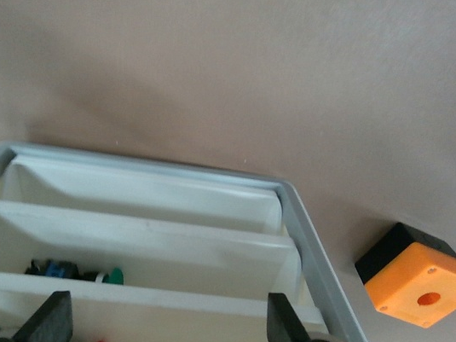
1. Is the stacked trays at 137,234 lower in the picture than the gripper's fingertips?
no
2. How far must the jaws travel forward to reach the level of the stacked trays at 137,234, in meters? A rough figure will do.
approx. 0.09 meters
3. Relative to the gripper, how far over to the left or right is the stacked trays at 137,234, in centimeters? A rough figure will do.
3 centimeters left
